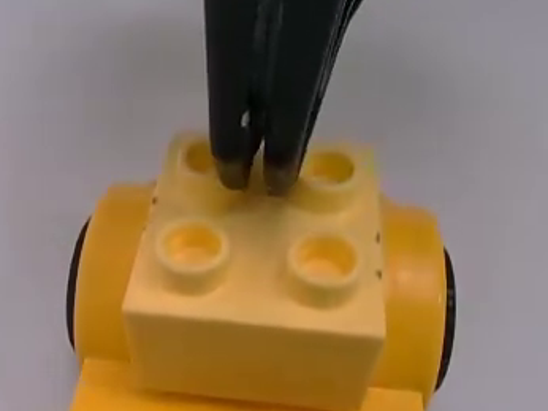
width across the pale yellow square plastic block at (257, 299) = 3.2 centimetres
